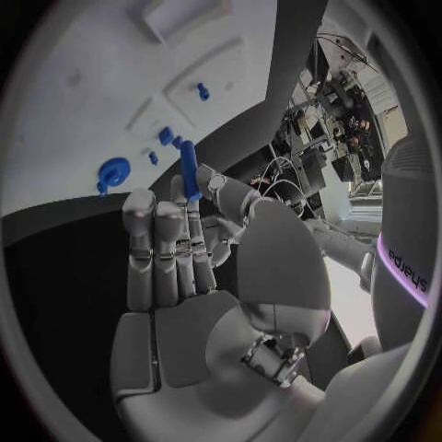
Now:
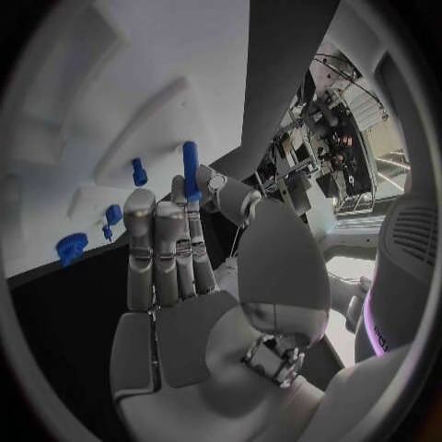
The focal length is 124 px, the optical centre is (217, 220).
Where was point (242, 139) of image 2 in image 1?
[265, 96]
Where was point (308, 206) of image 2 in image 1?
[322, 184]
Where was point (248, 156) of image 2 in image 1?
[268, 116]
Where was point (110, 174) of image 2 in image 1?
[177, 94]
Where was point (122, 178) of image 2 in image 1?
[182, 102]
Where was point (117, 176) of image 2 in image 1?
[180, 98]
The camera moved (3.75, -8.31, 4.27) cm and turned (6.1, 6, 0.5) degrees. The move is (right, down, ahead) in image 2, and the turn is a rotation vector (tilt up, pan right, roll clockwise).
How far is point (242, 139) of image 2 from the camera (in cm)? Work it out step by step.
Match in image 1: (265, 96)
Lens distortion: too large to triangulate
Depth ≈ 20.4 cm
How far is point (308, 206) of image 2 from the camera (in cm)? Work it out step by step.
Match in image 1: (322, 184)
Lens distortion: too large to triangulate
Depth ≈ 114.7 cm
